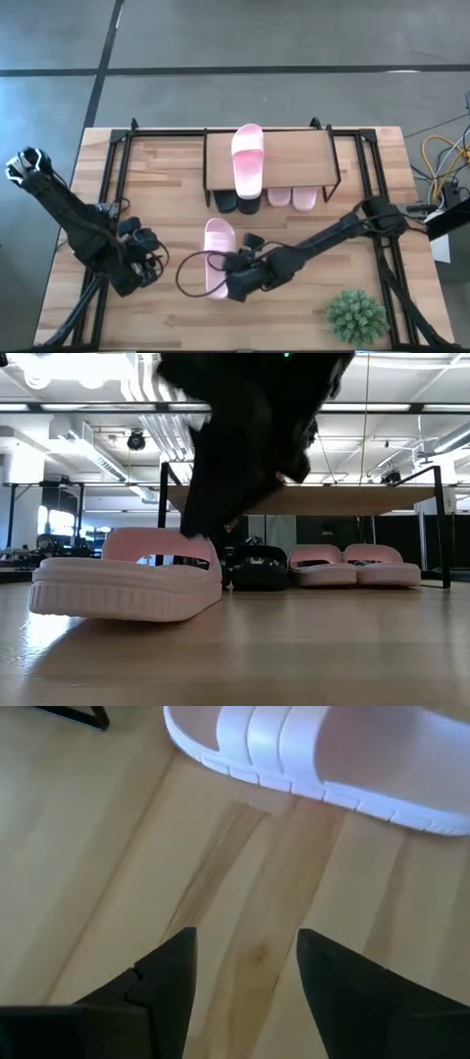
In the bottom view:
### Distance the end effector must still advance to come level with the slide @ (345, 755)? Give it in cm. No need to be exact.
~16 centimetres.

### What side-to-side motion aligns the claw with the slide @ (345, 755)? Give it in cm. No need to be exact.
Right: 8 centimetres.

